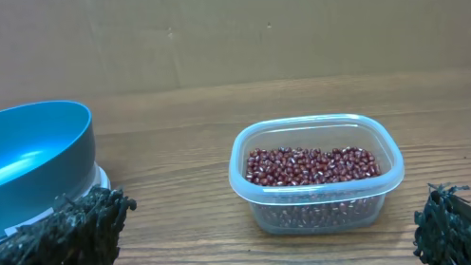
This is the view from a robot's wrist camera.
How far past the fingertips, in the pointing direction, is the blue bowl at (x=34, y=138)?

0.239 m

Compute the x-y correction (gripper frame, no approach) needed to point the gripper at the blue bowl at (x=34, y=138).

0.293 m left / 0.133 m down

